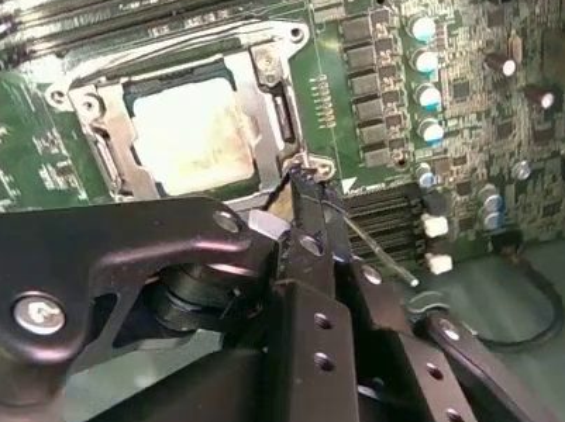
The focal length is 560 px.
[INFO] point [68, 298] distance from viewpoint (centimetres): 7
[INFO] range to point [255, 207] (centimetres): 24
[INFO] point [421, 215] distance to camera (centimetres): 24
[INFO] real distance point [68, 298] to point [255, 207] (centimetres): 17
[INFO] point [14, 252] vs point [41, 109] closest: point [14, 252]
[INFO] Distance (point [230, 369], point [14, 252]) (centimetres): 3
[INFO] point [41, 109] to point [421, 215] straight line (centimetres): 16
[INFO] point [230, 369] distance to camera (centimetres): 8
